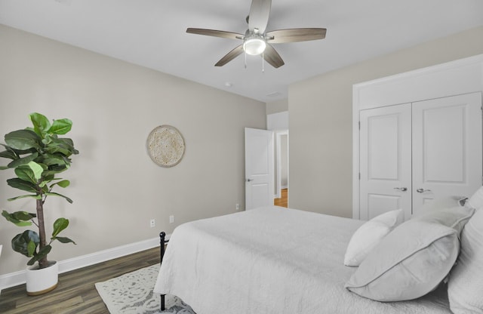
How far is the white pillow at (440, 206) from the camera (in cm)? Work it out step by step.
Edges: (414, 211), (466, 199)
Real span: about 35.7 cm
Span in pixels = sqrt((466 - 414)^2 + (211 - 199)^2) = 53 px
Focal length: about 240 px
Distance = focal length * real span / span in pixels = 240 * 35.7 / 53 = 161.7 cm
